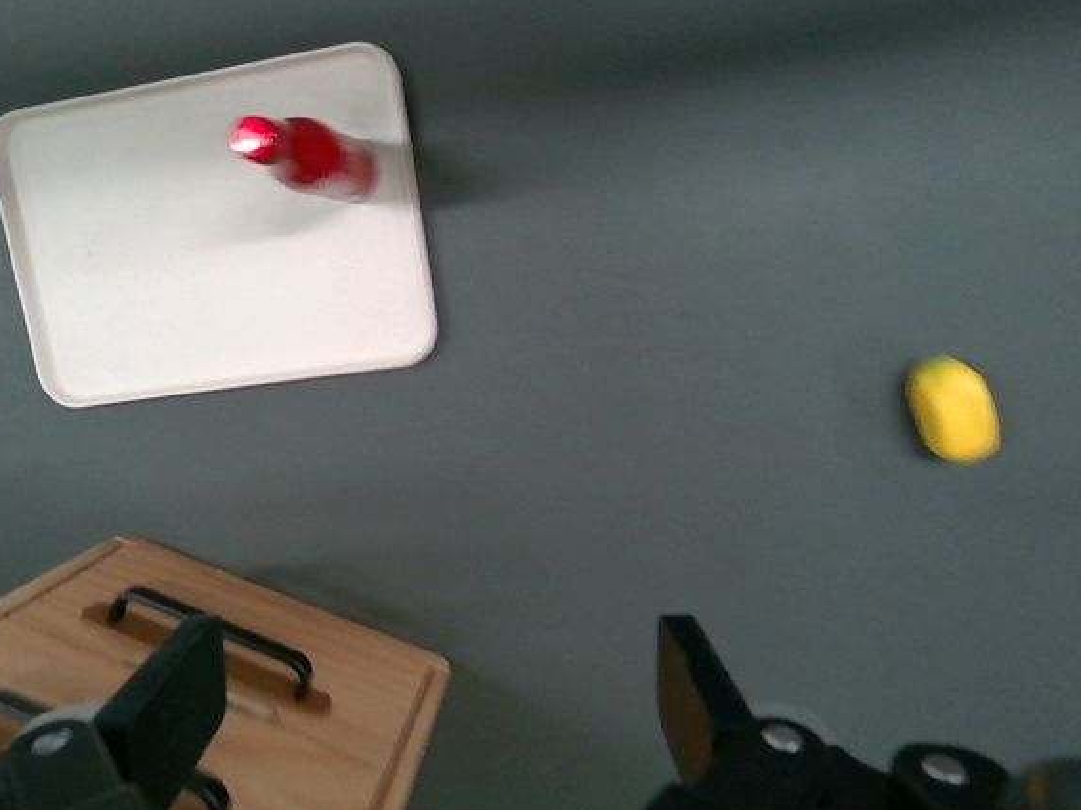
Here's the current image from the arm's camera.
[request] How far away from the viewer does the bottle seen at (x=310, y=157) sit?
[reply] 47.6cm.
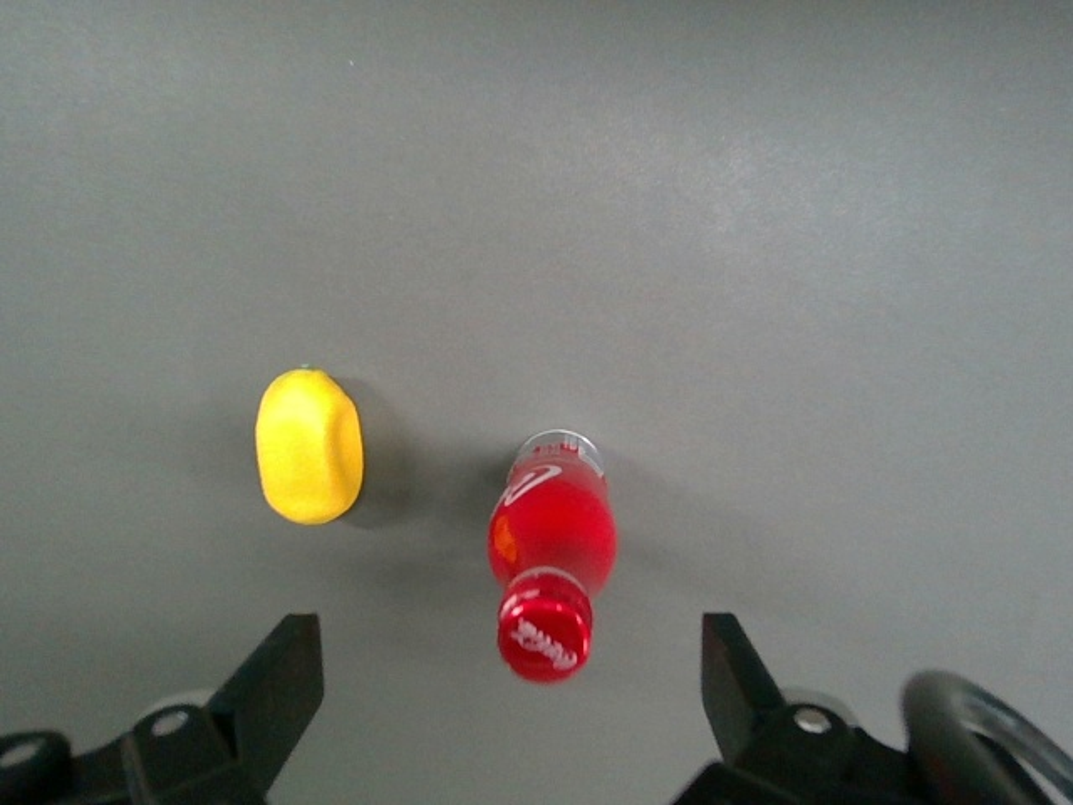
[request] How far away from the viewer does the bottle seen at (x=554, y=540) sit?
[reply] 21.1cm.
